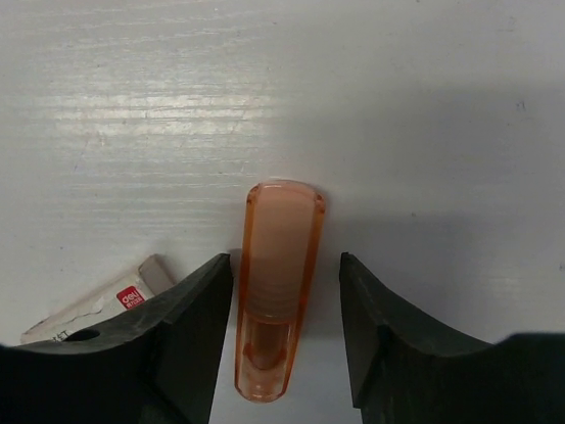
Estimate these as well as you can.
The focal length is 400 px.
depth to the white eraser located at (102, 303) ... 142 mm
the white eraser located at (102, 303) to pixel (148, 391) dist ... 80 mm
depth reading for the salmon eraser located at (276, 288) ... 140 mm
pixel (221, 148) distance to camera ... 144 mm
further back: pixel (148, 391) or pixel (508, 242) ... pixel (508, 242)
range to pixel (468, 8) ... 130 mm
